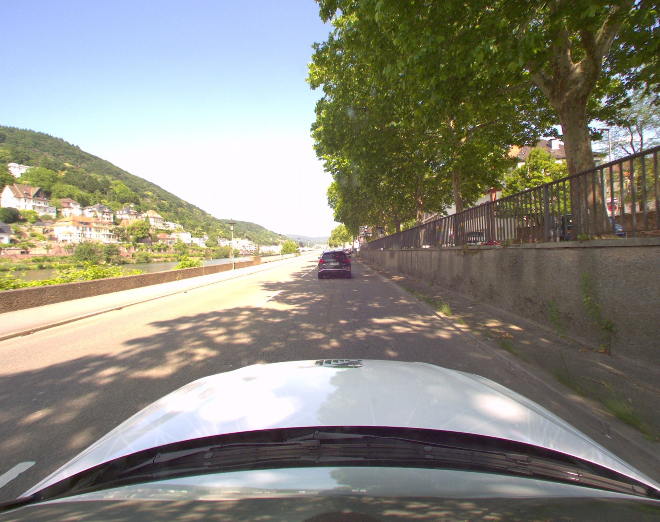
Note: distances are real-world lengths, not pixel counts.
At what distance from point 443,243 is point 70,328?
10.5m

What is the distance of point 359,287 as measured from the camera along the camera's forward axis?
1148 cm

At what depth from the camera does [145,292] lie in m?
12.6

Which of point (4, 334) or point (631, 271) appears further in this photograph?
point (4, 334)

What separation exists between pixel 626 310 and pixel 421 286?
7378 mm

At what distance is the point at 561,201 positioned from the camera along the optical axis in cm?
450

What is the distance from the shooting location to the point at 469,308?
6.63 metres

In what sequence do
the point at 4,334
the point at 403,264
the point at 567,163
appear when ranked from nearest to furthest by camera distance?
1. the point at 4,334
2. the point at 567,163
3. the point at 403,264

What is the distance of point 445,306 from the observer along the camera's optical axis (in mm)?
6399

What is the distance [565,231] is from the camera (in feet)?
14.8

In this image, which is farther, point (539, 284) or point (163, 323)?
point (163, 323)

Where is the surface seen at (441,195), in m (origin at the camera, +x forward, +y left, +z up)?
(31.27, -12.14, 7.14)

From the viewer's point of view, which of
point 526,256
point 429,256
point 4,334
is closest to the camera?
point 526,256

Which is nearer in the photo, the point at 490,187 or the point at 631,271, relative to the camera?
the point at 631,271

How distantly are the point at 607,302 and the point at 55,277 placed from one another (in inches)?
655

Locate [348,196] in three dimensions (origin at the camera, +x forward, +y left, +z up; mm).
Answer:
(32428, -2098, 7145)

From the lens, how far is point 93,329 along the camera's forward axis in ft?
21.4

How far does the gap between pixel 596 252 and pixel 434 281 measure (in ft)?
22.0

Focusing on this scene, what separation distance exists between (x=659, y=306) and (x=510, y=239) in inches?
117

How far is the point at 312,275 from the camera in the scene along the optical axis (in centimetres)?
1760

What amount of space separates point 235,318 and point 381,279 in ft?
30.3

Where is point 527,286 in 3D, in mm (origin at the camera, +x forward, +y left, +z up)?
(5243, -3598, -449)

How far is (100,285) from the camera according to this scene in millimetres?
12010
